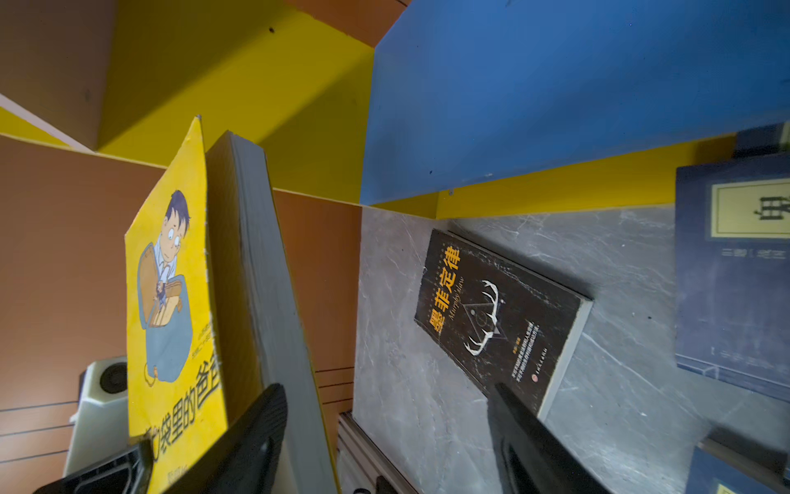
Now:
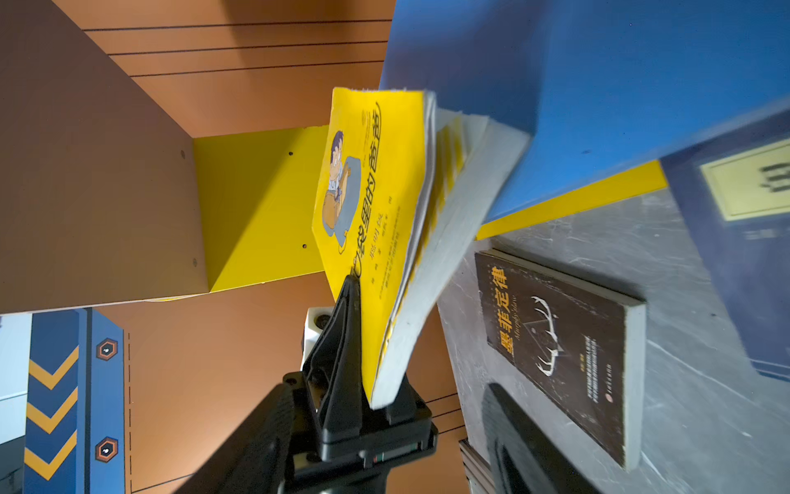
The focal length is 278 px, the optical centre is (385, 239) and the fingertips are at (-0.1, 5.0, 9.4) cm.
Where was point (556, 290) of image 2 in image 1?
[512, 277]
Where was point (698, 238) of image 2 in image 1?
[681, 247]
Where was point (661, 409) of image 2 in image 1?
[574, 391]
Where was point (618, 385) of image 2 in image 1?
[549, 367]
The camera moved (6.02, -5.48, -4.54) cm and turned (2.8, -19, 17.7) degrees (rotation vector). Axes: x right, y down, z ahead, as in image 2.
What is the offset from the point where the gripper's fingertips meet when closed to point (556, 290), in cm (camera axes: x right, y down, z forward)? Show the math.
Match in image 1: (512, 277)
Lens distortion: small
Corrected for the turn = (512, 277) rotated by (-2.8, 19, -17.7) degrees = (659, 234)
Parallax in x = 659 - 556 = 103 px
Pixels from centre = 659 - 385 = 274 px
Depth = (focal length * move right - pixels from centre * move ahead) / parallax = (278 * 6.02 - 274 * (-4.54)) / 103 = (1673.56 - (-1243.96)) / 103 = 2917.52 / 103 = 28.3 cm
Right of the camera ~ 17.4 cm
Down from the camera ~ 4.9 cm
From the fingertips = (right, down, depth) - fingertips = (17.4, 4.9, 28.3) - (-0.1, 5.0, 9.4) = (17.5, -0.1, 18.9) cm
Between the fingers? no
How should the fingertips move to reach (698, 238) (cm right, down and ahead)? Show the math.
Match in image 1: (681, 247)
Lens distortion: small
Corrected for the turn = (681, 247) rotated by (-2.8, 19, -17.7) degrees = (975, 101)
Parallax in x = 975 - 698 = 277 px
Pixels from centre = 975 - 385 = 590 px
Depth = (focal length * move right - pixels from centre * move ahead) / parallax = (278 * 6.02 - 590 * (-4.54)) / 277 = (1673.56 - (-2678.6)) / 277 = 4352.16 / 277 = 15.7 cm
Right of the camera = (x - centre x) * depth / focal length = (698 - 385) * 15.7 / 278 = 17.7 cm
Down from the camera = (y - centre y) * depth / focal length = (238 - 239) * 15.7 / 278 = -0.1 cm
From the fingertips = (right, down, depth) - fingertips = (17.7, -0.1, 15.7) - (-0.1, 5.0, 9.4) = (17.8, -5.1, 6.3) cm
Between the fingers? no
